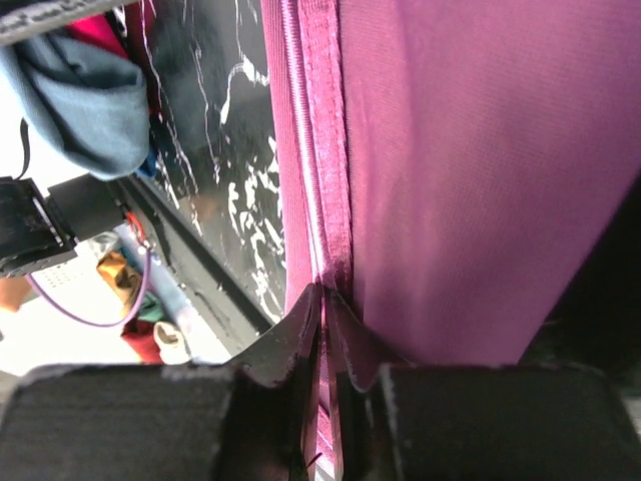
- Distance from the spot at pixel (x=311, y=323) to the spot at pixel (x=169, y=271)? In mm, please.
= 359
- between the spot at pixel (x=98, y=260) and the spot at pixel (x=311, y=323) which is further from camera
= spot at pixel (x=98, y=260)
- Which one's nearer, the spot at pixel (x=415, y=333) or the spot at pixel (x=416, y=28)?
= spot at pixel (x=416, y=28)
- I'm trying to tell which is farther from the camera, the spot at pixel (x=169, y=271) or the spot at pixel (x=317, y=170).
= spot at pixel (x=169, y=271)
